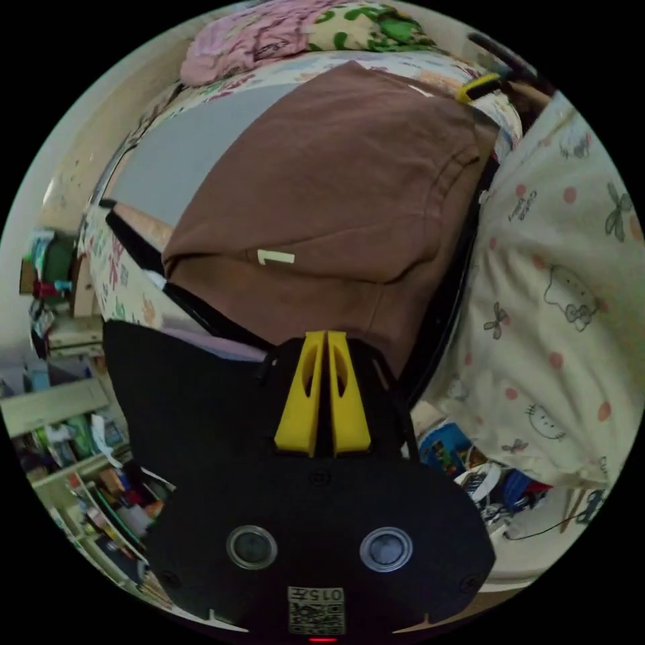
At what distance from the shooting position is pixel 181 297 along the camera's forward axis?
0.705 feet

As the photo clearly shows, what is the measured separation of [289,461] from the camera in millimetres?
49
